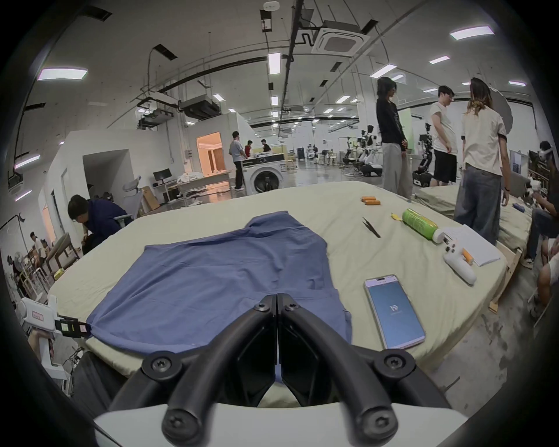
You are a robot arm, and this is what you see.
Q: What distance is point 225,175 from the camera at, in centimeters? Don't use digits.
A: Two hundred twelve centimetres
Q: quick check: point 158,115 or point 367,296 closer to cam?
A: Point 367,296
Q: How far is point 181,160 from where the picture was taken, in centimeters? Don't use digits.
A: Five hundred sixty-nine centimetres
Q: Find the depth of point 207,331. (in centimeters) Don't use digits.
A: Twenty-three centimetres
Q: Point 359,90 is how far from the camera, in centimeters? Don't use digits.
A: Four hundred ninety-one centimetres
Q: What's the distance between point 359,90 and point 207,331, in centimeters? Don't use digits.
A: Eight hundred twenty centimetres
